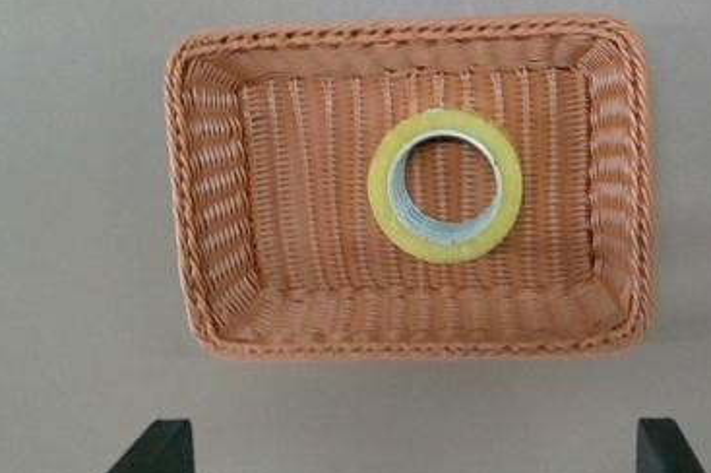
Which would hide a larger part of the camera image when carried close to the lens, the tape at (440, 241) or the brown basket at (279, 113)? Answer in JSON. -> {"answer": "the brown basket"}
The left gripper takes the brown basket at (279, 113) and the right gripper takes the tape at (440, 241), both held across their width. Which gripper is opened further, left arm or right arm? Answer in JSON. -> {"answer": "left arm"}
